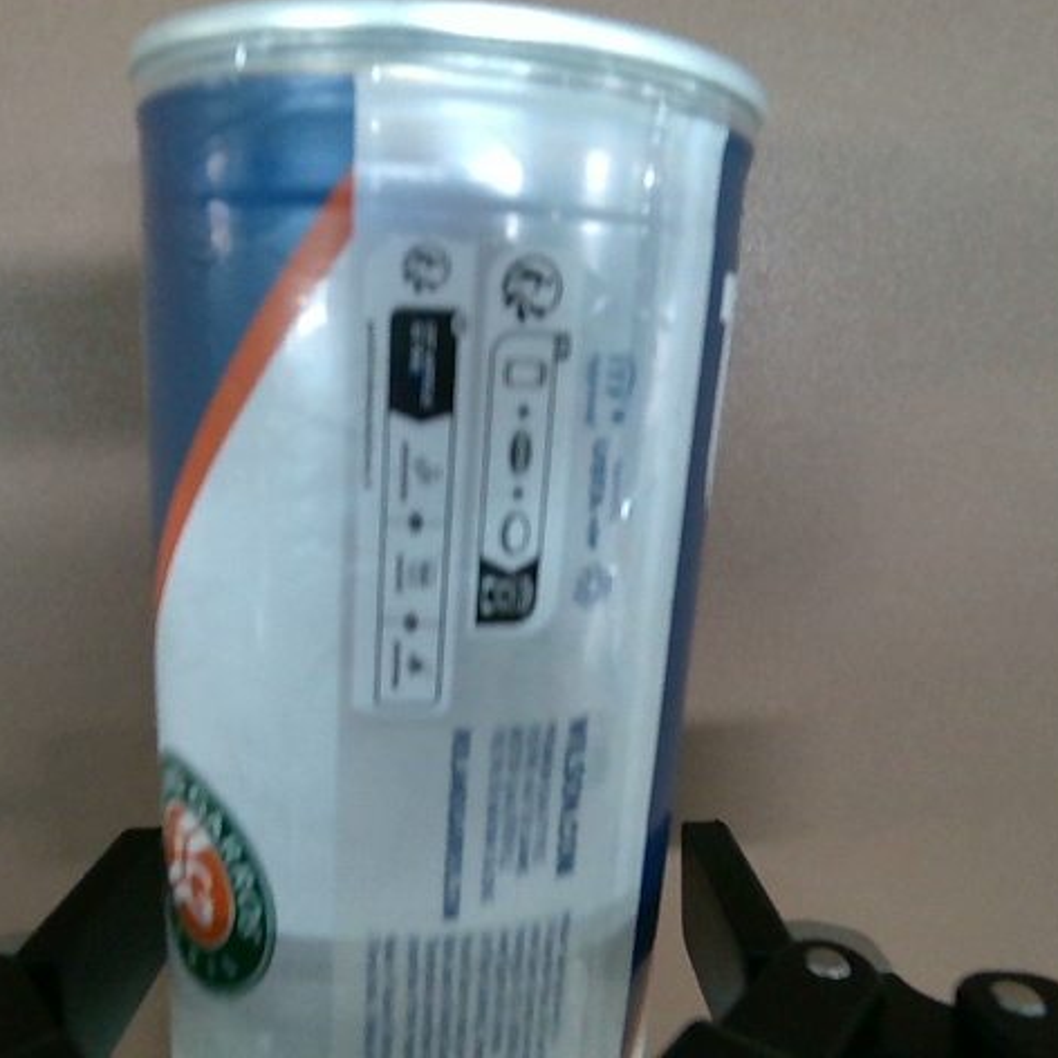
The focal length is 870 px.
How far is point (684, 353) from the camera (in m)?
0.10
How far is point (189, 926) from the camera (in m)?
0.11
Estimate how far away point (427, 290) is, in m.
0.09
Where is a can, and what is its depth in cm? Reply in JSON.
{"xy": [442, 223], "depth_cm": 8.5}
